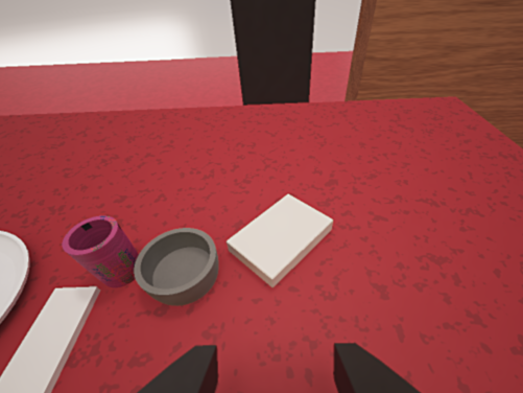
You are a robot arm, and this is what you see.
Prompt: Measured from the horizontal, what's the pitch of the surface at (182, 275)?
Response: Approximately 0 deg.

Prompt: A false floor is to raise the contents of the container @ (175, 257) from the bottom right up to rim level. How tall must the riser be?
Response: Approximately 1.9 cm.

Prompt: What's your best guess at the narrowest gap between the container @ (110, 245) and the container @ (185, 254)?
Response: Approximately 0.7 cm.

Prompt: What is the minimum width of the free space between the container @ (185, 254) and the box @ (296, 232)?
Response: Approximately 1.1 cm.

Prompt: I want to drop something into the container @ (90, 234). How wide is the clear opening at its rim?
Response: Approximately 2.9 cm.

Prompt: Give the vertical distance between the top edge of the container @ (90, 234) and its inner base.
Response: Approximately 4.7 cm.

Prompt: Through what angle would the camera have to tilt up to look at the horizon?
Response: Approximately 41 deg.

